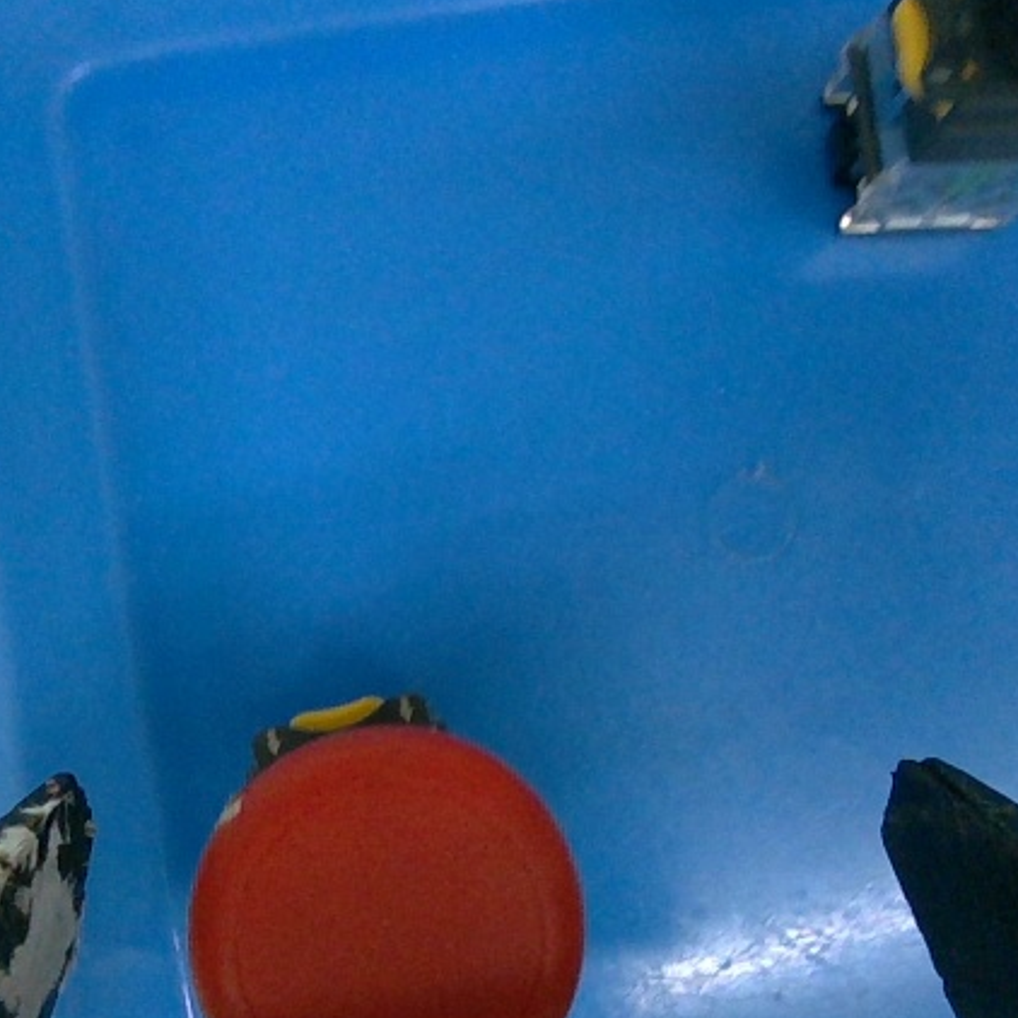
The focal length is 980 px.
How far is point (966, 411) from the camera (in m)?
0.18
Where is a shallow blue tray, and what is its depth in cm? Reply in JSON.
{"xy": [416, 346], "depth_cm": 18.1}
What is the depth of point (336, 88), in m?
0.19
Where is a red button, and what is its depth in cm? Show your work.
Pixel: (387, 932)
Edge pixels: (210, 839), (570, 1010)
Apparent size = sqrt((570 - 210)**2 + (1010 - 839)**2) = 399 px
True size ~ 3.9 cm
Distance = focal length * true size / apparent size = 980 * 3.9 / 399 = 9.6 cm
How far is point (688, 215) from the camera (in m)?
0.19
